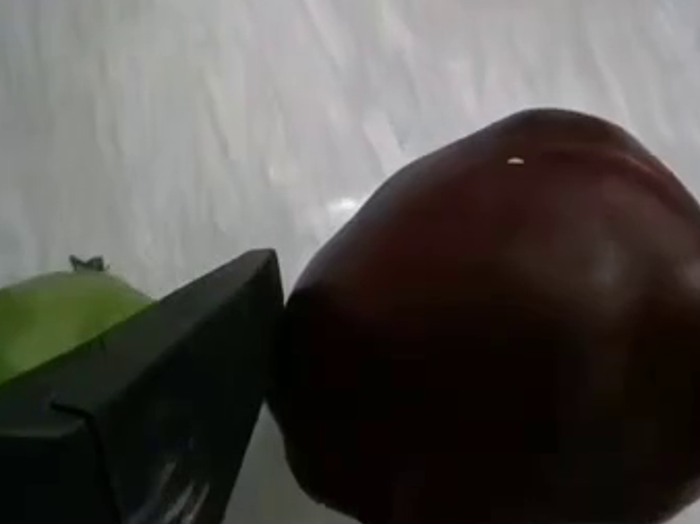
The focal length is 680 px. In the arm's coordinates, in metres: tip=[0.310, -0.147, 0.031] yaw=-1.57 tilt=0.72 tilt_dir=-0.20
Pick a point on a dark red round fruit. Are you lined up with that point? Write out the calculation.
Dark red round fruit: at (510, 334)
Spot straight below the gripper: (495, 280)
Gap right in the image: about -0.004 m
Gap up in the image: about -0.010 m
Image right, in the arm's axes = (cos(yaw), sin(yaw)) = (cos(-1.57), sin(-1.57)) = (0.001, -1.000)
Image up, in the arm's axes = (-sin(yaw), cos(yaw)) = (1.000, 0.001)
Move = gap right * image right + gap up * image up = -0.004 * (0.001, -1.000) + (-0.010) * (1.000, 0.001) = (-0.010, 0.004) m
Goal = tip + move = (0.310, -0.147) + (-0.010, 0.004) = (0.300, -0.143) m
Distance to move = sqrt((-0.010)^2 + 0.004^2) = 0.011 m
Lined up (within 0.02 m)? 0.011 < 0.02, so yes
